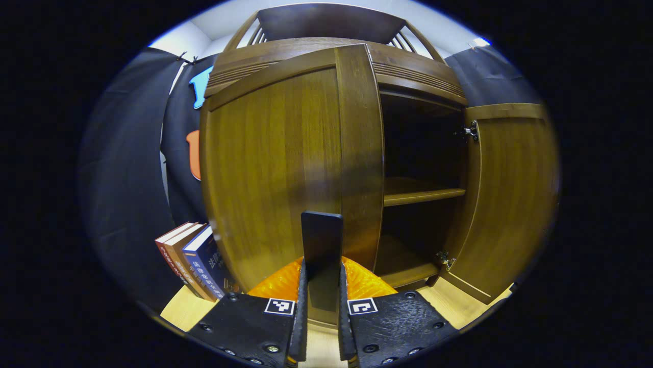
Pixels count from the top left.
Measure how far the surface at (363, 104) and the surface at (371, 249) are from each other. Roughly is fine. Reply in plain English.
The 3D distance between the surface at (363, 104) and the surface at (371, 249) comes to 158 millimetres.
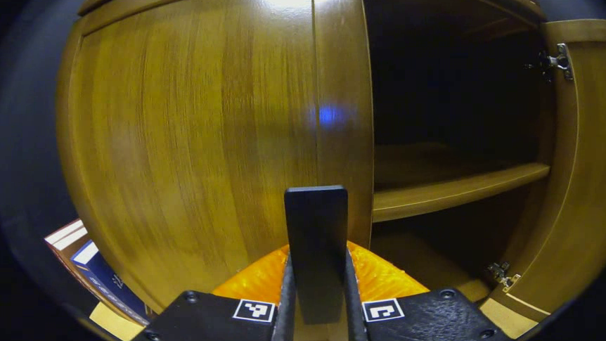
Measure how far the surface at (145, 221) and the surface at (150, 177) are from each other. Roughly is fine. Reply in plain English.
The 3D distance between the surface at (145, 221) and the surface at (150, 177) comes to 47 millimetres.
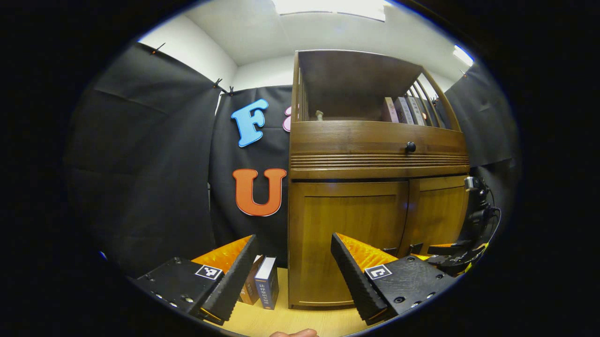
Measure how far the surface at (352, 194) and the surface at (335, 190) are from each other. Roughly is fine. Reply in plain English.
The 3D distance between the surface at (352, 194) and the surface at (335, 190) comes to 35 millimetres.
